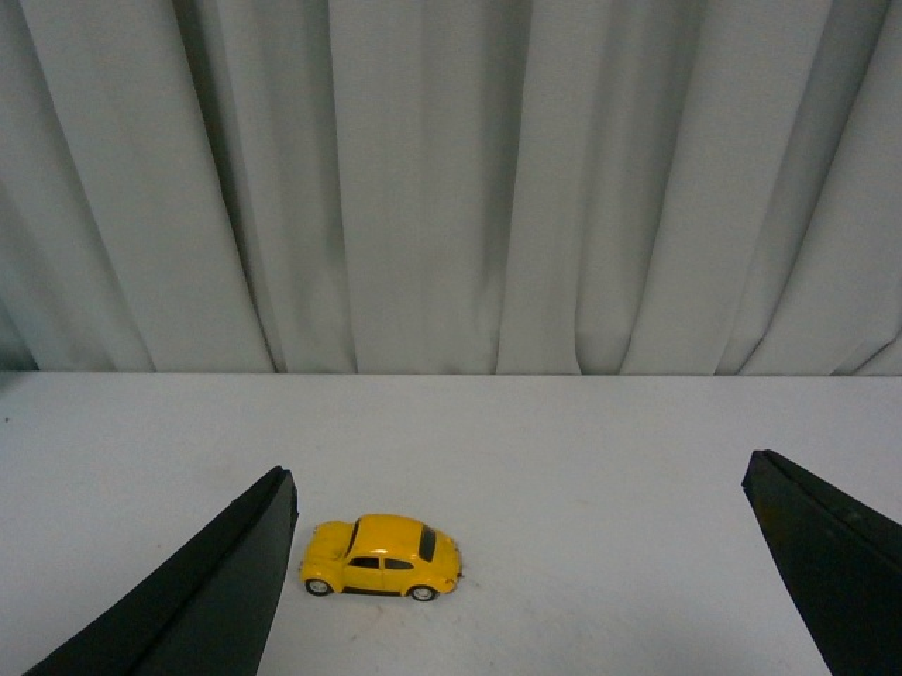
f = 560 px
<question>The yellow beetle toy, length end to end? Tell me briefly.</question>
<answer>About 4.1 inches, I think.</answer>
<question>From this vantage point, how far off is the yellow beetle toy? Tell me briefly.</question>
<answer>Around 13.8 inches.</answer>
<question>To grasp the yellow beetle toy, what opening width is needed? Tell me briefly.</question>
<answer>Looks like 1.9 inches.</answer>
